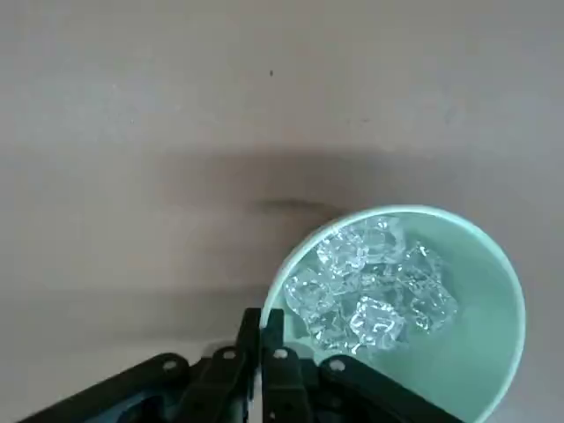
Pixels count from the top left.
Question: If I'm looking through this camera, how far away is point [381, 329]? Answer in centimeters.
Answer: ~18.7 cm

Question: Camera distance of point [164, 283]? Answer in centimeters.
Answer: ~18.9 cm

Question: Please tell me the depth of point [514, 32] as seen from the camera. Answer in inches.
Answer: ~7.5 in

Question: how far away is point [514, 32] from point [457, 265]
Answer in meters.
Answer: ~0.136 m

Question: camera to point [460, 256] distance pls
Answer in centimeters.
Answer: ~16.4 cm

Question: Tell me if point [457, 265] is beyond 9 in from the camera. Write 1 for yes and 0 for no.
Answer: 0

